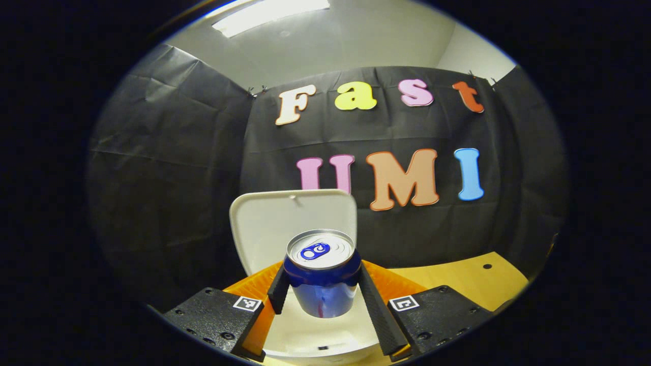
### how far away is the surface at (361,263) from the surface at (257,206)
16.3cm

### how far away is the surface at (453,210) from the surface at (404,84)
77.3cm

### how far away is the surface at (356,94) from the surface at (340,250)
86.6cm

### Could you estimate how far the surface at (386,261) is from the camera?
66.7cm

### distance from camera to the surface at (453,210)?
56.7cm

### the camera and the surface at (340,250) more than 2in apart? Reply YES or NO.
YES

